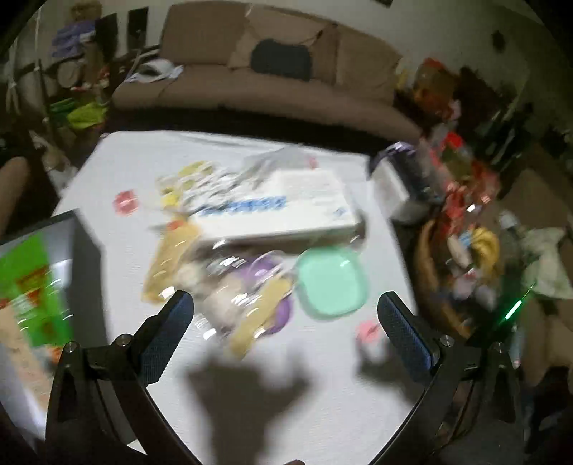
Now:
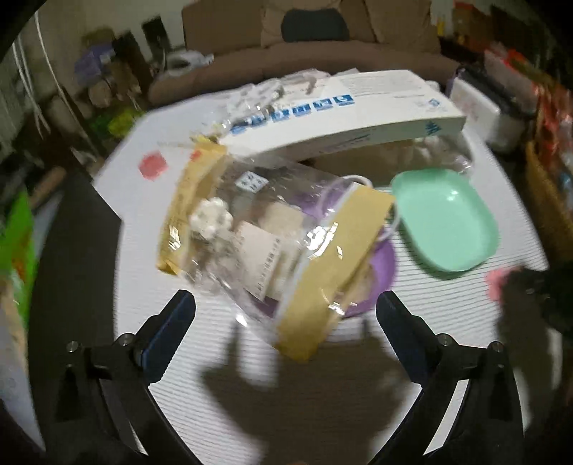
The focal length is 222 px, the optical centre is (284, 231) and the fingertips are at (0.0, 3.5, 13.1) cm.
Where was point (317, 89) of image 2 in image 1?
[263, 185]
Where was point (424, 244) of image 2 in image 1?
[314, 298]
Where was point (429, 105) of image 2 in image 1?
[334, 214]
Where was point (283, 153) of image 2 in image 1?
[234, 242]
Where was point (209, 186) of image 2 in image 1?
[188, 256]
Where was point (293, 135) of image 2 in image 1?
[239, 229]
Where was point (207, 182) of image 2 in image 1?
[187, 253]
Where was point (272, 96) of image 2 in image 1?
[229, 185]
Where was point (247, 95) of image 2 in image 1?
[211, 177]
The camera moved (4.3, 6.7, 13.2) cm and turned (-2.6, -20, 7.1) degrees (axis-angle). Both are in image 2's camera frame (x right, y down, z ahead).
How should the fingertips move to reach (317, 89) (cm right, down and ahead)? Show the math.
Match in image 1: (263, 185)
Lens distortion: too large to triangulate
Depth ≈ 21.3 cm
Right of the camera ≈ 3.8 cm
Down from the camera ≈ -16.2 cm
Offset = (right, down, depth) - fingertips = (3.8, -16.2, 21.3) - (0.0, 3.5, 13.1) = (3.8, -19.7, 8.2) cm
Is that point where the fingertips would close? no
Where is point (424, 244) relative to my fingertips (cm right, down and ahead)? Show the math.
Match in image 1: (314, 298)
Lens distortion: large, but it has little effect on this depth
With the camera's turn undone = (314, 298) rotated by (2.6, 20, -7.1) degrees = (408, 285)
Parallax in y = 285 - 244 = 41 px
Pixels from centre = 285 - 231 = 54 px
Depth = (focal length * move down - pixels from centre * move ahead) / parallax = (222 * 6.7 - 54 * 13.2) / 41 = (1487.4 - 712.8) / 41 = 774.6 / 41 = 18.9 cm
Right of the camera ≈ 13.9 cm
Down from the camera ≈ 1.3 cm
Offset = (right, down, depth) - fingertips = (13.9, 1.3, 18.9) - (0.0, 3.5, 13.1) = (13.9, -2.2, 5.8) cm
Is that point where the fingertips would close? no
